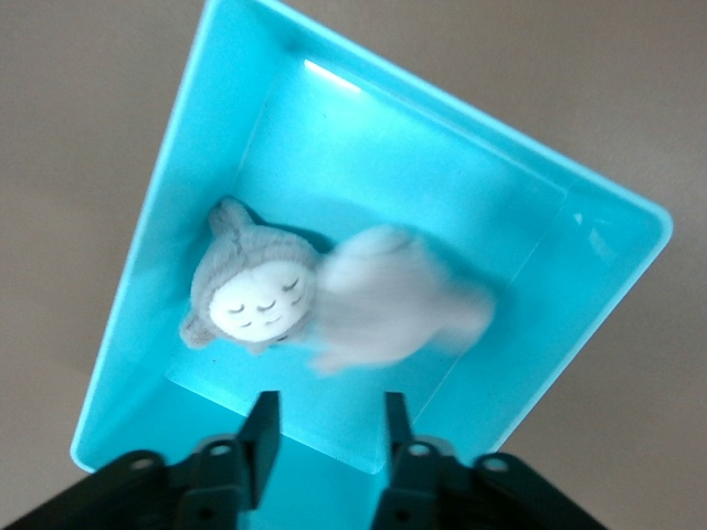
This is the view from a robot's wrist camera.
Quick one: depth of the container wall seen at x=143, y=290? Use cm. Digits only. -> 26.5
Depth check: which is nearer the camera, the spot at x=607, y=269 or the spot at x=492, y=34? -> spot at x=607, y=269
Camera-to-spot at x=586, y=296 range? Use cm. Digits only. -> 23.7
From where this photo was taken, how far away is the spot at x=637, y=136? Use cm. Digits only. -> 28.2
